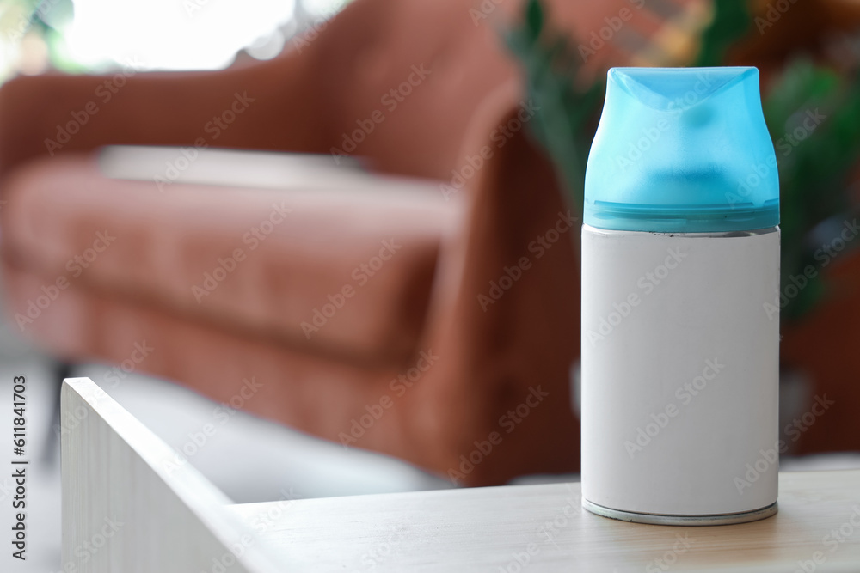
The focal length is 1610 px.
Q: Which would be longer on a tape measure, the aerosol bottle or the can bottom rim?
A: aerosol bottle
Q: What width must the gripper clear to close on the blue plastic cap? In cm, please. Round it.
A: 6
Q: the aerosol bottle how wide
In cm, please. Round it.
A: 6
